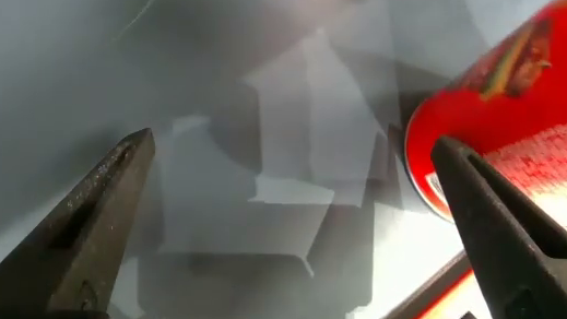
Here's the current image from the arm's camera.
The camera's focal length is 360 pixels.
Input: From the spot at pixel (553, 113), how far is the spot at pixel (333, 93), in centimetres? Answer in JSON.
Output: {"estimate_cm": 9.1}
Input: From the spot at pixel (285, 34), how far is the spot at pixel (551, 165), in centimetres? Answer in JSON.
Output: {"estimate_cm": 12.1}
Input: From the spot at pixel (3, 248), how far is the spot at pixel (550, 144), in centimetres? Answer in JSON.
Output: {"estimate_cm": 19.1}
